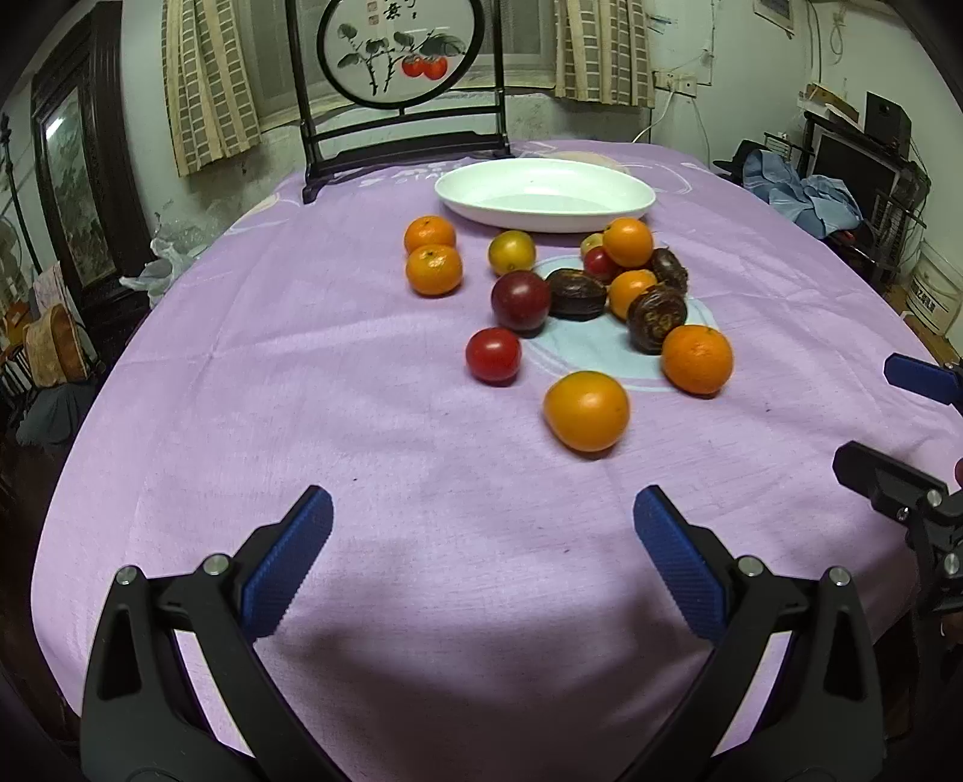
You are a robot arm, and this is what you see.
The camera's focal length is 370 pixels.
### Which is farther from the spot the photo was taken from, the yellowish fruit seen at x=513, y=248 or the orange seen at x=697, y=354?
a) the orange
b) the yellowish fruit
b) the yellowish fruit

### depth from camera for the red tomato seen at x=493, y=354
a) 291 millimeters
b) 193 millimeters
b) 193 millimeters

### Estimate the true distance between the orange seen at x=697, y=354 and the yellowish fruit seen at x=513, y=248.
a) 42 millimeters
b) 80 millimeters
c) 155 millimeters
c) 155 millimeters

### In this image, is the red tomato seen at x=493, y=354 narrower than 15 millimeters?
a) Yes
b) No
b) No

